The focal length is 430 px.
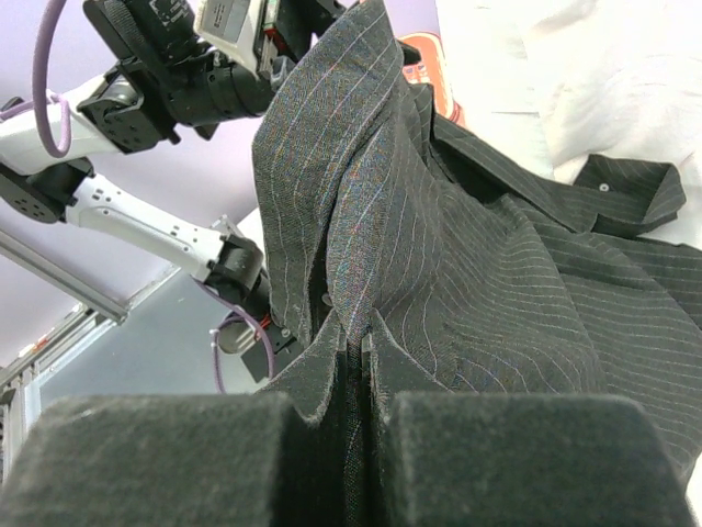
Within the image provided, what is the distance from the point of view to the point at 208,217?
923mm

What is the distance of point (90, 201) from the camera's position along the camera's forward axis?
21.39 inches

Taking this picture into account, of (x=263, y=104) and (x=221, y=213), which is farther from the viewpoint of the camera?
(x=221, y=213)

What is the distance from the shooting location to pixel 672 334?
42.5cm

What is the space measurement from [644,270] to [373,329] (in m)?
0.469

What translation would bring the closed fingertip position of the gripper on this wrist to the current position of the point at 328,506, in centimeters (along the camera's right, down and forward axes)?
(-0.4, 2.1, -8.2)

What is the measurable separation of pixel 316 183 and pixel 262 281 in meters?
0.567

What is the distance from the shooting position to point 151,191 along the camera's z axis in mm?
821

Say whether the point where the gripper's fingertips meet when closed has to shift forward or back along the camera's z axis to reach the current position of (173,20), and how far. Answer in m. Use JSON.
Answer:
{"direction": "forward", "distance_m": 0.161}

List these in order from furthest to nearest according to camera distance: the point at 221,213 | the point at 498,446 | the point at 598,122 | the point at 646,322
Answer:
the point at 221,213
the point at 598,122
the point at 646,322
the point at 498,446

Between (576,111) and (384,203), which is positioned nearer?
(384,203)

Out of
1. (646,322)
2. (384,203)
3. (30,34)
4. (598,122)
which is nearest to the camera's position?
(384,203)

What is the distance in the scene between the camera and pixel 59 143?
429 mm

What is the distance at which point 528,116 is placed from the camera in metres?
0.489

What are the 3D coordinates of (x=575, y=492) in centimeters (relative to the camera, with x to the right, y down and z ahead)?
(1.5, 1.6, 3.0)

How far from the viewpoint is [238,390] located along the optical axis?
0.662m

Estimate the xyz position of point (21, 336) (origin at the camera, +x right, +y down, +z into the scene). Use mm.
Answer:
(-734, 146, 925)

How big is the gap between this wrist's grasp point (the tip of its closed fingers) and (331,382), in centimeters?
6.7

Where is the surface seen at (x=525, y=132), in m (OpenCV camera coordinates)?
(0.199, -0.163, 0.510)

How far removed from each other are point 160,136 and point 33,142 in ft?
0.589

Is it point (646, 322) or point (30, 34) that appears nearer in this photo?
point (646, 322)

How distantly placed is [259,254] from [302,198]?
0.528m

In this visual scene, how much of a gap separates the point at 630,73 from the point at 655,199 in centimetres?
15.0

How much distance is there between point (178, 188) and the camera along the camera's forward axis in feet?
2.781

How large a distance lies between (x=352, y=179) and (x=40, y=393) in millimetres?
1002

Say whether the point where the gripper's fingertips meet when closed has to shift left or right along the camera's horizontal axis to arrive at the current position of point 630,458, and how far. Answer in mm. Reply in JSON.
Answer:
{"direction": "right", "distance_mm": 21}

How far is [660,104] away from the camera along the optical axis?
500 millimetres
